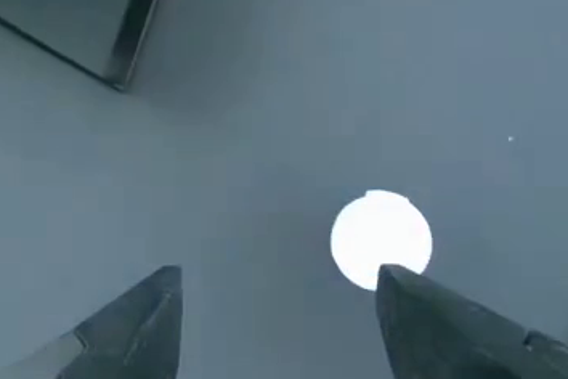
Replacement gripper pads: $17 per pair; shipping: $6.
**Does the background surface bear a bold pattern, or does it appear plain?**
It appears plain.

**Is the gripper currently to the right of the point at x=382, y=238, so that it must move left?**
No

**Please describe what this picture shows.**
The picture shows two dark gripper fingers above a grey-blue surface, with a bright white round shape near the right finger and the corner of a dark-edged object at the upper left.

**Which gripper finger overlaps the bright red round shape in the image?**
The right finger, but the shape is white.

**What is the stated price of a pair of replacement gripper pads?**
$17 per pair

